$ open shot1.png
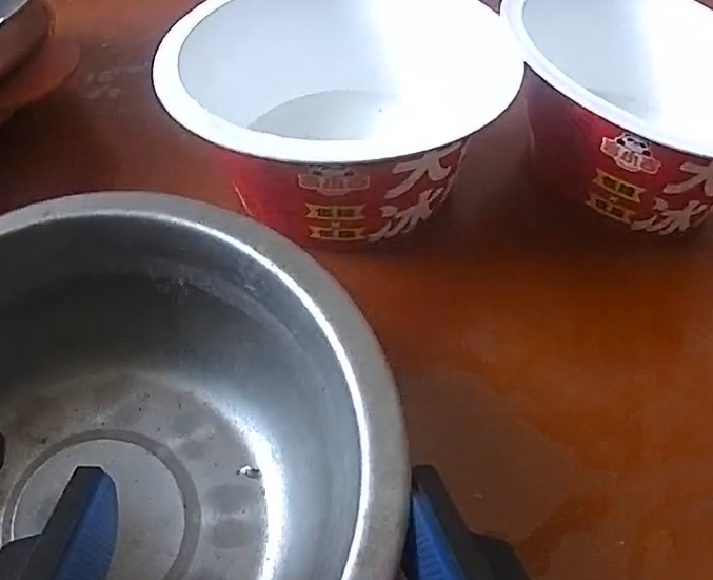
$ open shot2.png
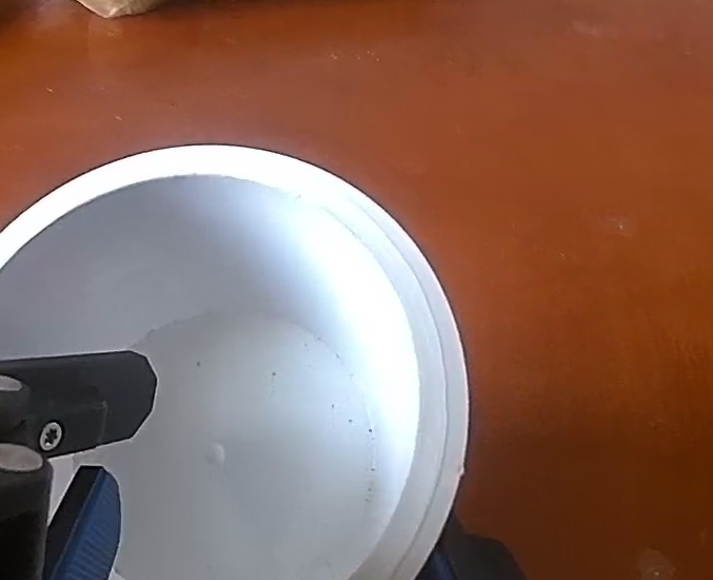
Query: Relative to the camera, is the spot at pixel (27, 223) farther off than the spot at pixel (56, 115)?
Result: no
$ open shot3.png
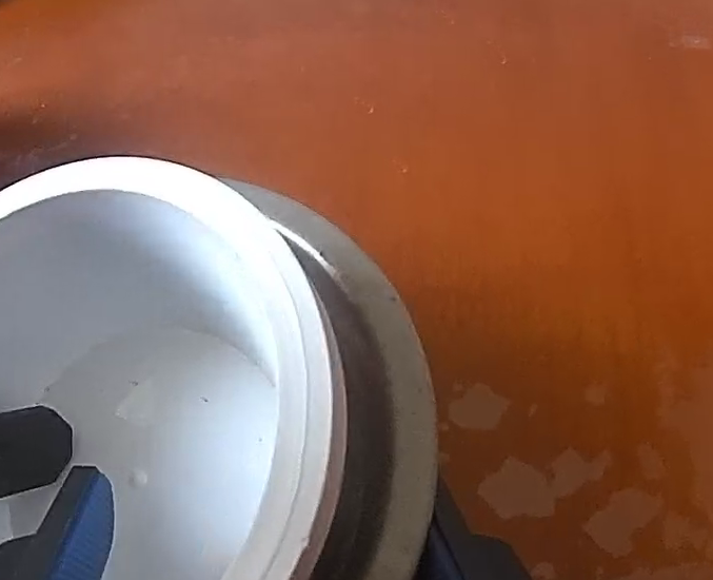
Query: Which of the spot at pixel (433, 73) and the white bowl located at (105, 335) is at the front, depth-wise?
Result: the white bowl located at (105, 335)
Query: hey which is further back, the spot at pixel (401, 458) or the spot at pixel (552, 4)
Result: the spot at pixel (552, 4)
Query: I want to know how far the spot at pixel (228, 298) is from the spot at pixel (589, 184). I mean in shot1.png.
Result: 12.0 centimeters
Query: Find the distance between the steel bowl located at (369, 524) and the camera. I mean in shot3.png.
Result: 9.7 centimeters
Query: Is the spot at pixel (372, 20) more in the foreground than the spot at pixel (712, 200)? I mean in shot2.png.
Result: no
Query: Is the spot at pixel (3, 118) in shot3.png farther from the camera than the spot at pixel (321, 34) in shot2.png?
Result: no
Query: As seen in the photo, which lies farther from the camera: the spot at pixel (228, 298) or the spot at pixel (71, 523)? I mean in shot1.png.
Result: the spot at pixel (228, 298)
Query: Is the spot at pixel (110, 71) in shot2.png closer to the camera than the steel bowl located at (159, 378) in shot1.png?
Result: no
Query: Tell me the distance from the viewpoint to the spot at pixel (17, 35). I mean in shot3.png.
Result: 34.2 centimeters
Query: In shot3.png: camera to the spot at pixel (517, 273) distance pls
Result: 18.3 centimeters
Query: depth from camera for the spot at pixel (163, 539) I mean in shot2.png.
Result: 13.4 centimeters
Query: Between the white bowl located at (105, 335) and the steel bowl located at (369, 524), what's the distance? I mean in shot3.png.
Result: 8.9 centimeters
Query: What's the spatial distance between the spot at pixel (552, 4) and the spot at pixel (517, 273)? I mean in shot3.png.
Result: 15.6 centimeters
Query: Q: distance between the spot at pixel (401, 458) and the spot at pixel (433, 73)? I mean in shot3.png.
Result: 18.2 centimeters
